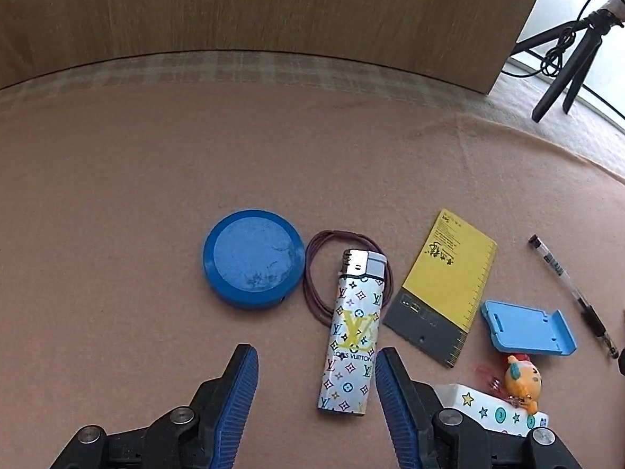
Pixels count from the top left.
Can you tell me if the yellow ruler card at (435, 308) is right or left of the blue lid at (252, 251) in this shot?
right

Is the blue lid at (252, 251) narrow enough to fit between fingers with a 2 cm opening? (yes/no)
no

